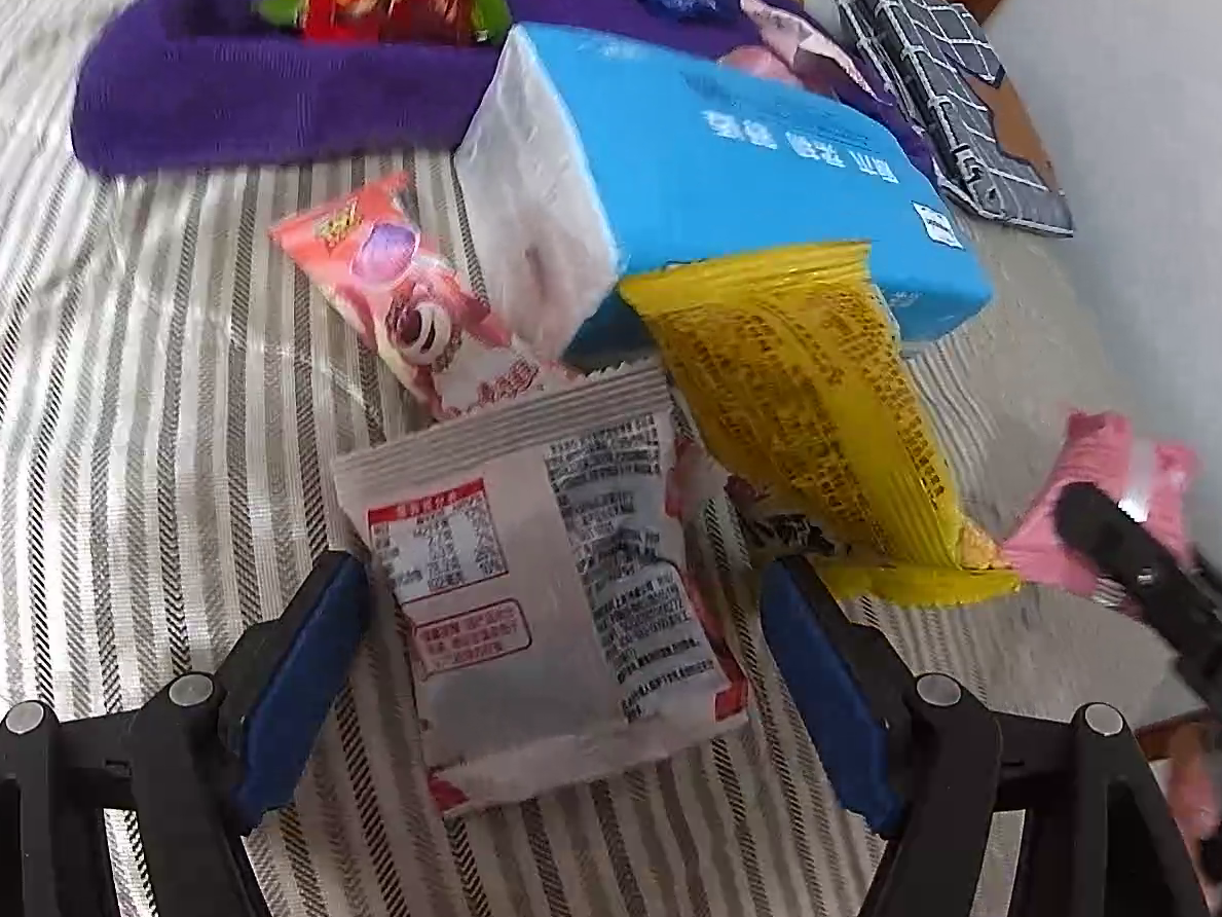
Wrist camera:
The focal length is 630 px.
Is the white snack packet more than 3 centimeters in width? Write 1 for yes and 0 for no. 1
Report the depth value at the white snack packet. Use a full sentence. From the lens, the white snack packet is about 10.7 centimeters away.
